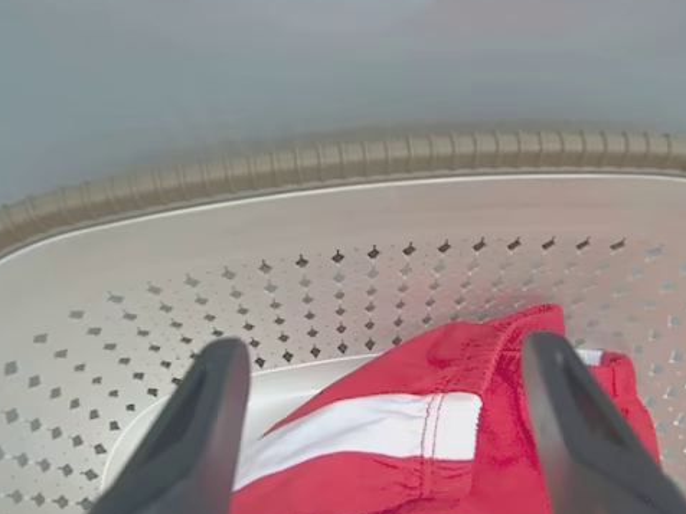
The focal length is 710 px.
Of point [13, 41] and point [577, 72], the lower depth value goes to point [13, 41].
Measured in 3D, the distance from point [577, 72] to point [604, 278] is 0.07 m.
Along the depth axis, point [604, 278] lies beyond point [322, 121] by 0.03 m.
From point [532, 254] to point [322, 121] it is 0.08 m.
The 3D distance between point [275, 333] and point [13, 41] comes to 0.13 m.
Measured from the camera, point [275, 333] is 0.25 m away.
